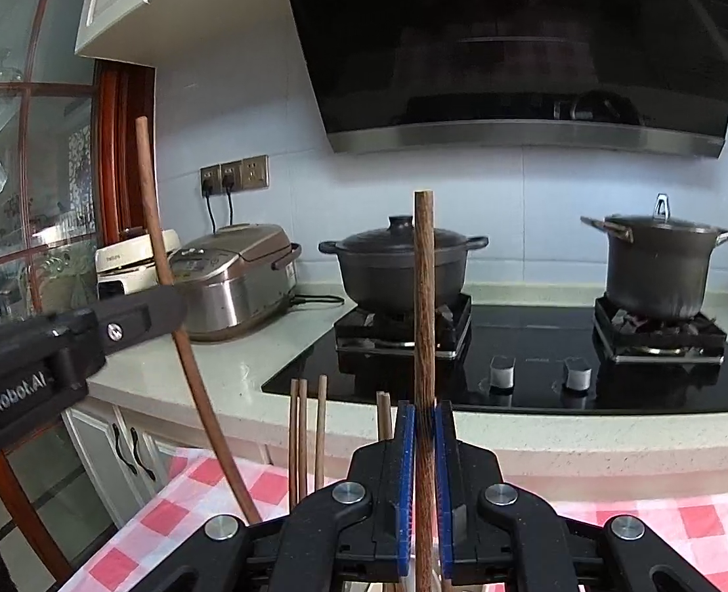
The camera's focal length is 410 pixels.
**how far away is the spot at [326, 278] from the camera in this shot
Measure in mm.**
1108

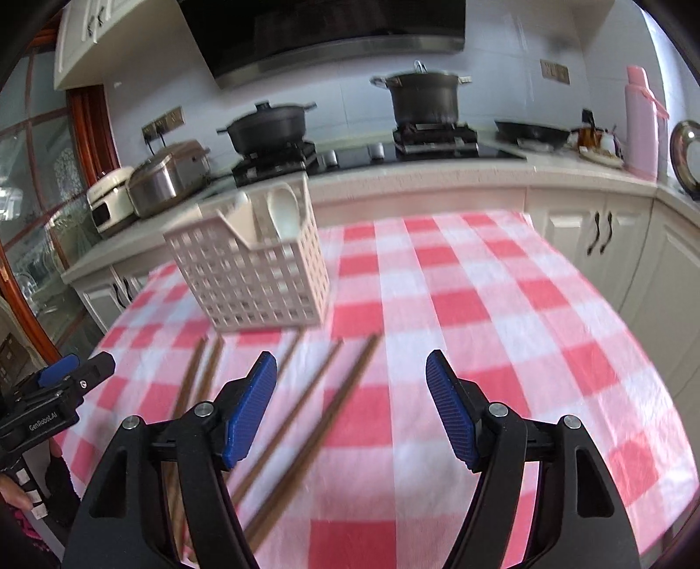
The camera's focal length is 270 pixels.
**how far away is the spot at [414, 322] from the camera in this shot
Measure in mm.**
272

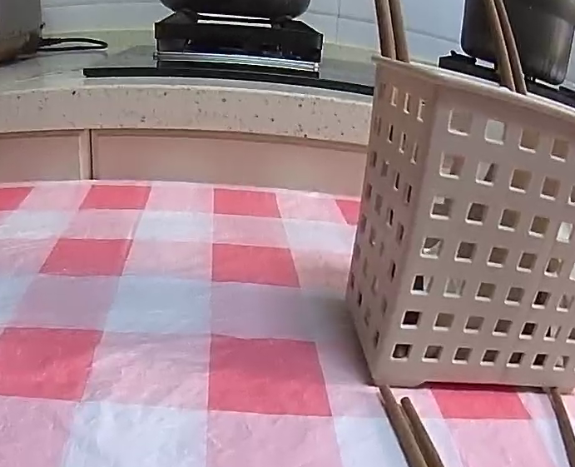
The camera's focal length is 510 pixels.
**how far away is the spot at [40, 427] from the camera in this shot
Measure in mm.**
183

